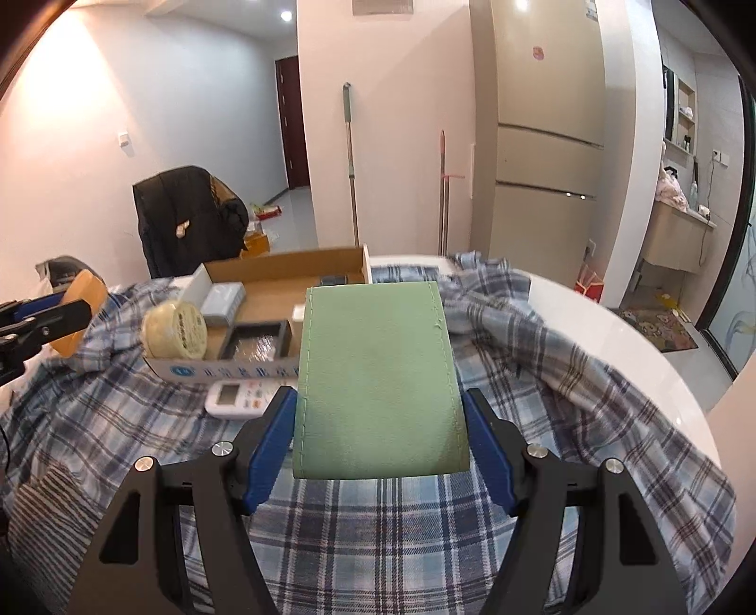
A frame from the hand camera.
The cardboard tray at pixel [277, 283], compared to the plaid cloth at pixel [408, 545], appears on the left side in the image.
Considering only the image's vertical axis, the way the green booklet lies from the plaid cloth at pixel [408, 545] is up.
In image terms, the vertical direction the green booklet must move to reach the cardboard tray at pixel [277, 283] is up.
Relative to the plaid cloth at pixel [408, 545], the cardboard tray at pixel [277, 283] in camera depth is farther.
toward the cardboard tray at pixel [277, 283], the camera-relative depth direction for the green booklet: farther
